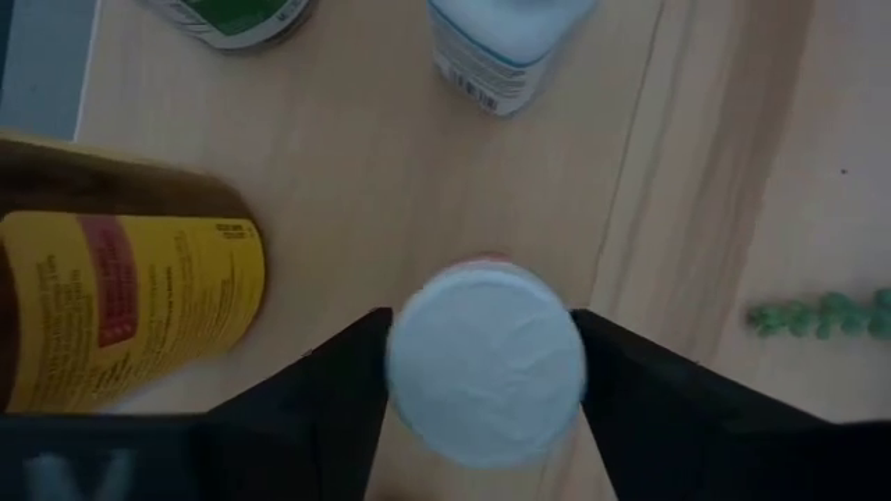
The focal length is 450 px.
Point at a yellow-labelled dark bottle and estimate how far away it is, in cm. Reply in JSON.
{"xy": [125, 301], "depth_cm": 9.1}
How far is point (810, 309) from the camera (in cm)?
19.4
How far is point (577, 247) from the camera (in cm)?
15.6
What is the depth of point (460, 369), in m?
0.083
